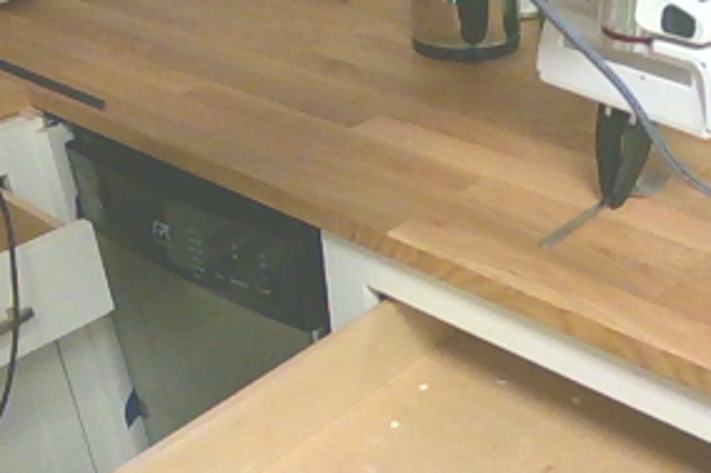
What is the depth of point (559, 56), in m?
0.885
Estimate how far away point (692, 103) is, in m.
0.796
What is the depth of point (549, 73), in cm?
90.0
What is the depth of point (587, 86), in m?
0.872
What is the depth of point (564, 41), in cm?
87.8
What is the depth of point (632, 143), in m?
0.864
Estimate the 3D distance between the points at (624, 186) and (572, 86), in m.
0.103
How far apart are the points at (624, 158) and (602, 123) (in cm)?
3.9
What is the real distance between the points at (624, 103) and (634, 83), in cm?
2.2
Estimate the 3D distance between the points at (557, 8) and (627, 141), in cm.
13.5
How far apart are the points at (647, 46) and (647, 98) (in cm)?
4.5
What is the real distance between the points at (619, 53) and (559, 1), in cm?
8.8
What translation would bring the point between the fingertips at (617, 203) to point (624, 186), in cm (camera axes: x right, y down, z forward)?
0.3, -1.4, -2.6
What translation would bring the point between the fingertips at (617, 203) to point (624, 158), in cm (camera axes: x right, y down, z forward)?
0.1, -3.8, -3.8
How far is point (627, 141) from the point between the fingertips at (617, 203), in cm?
7.0
